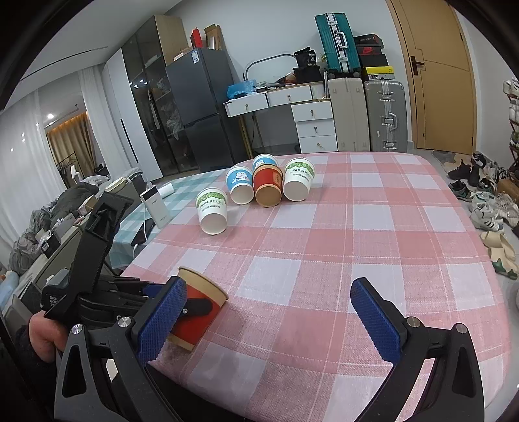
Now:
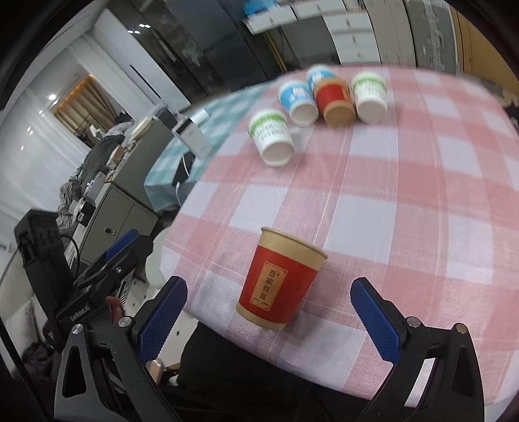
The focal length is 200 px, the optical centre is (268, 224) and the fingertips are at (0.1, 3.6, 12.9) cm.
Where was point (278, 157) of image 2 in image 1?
[214, 228]
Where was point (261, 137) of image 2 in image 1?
[202, 209]
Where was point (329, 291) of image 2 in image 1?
[234, 327]
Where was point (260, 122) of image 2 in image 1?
[204, 198]
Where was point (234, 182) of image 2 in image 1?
[178, 245]
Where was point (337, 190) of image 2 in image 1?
[254, 253]
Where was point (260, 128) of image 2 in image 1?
[203, 203]
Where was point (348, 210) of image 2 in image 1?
[260, 267]
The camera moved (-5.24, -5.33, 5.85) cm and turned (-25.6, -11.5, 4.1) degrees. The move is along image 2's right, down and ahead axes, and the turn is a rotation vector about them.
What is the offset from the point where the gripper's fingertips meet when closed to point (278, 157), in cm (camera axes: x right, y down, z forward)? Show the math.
Same point in image 1: (214, 228)
Lens distortion: too large to triangulate
Estimated depth ≈ 30.8 cm
Right of the camera ≈ 1.7 cm
Down from the camera ≈ -10.7 cm
Offset = (right, down, depth) − fingertips = (1.7, -10.7, 30.8) − (0.1, 3.6, 12.9) = (1.6, -14.3, 17.9) cm
If I closed now, would that point be between the fingertips? no
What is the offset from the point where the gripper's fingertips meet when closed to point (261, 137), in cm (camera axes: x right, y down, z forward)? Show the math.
Same point in image 1: (202, 209)
Lens distortion: too large to triangulate
Estimated depth ≈ 29.1 cm
Right of the camera ≈ -1.1 cm
Down from the camera ≈ -13.6 cm
Offset = (right, down, depth) − fingertips = (-1.1, -13.6, 29.1) − (0.1, 3.6, 12.9) = (-1.2, -17.2, 16.2) cm
If I closed now, would that point be between the fingertips? no
